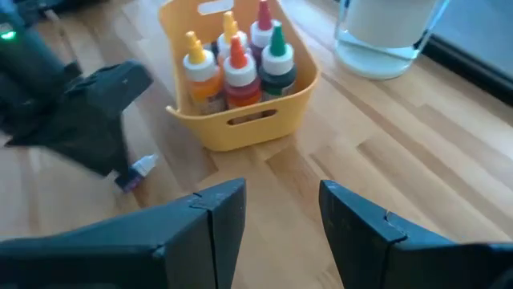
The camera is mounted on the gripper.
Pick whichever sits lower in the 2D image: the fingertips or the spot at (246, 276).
The spot at (246, 276)
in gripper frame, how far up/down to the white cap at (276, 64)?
Up by 4.3 cm
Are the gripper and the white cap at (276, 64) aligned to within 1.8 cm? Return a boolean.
False
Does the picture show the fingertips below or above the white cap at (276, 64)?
Below
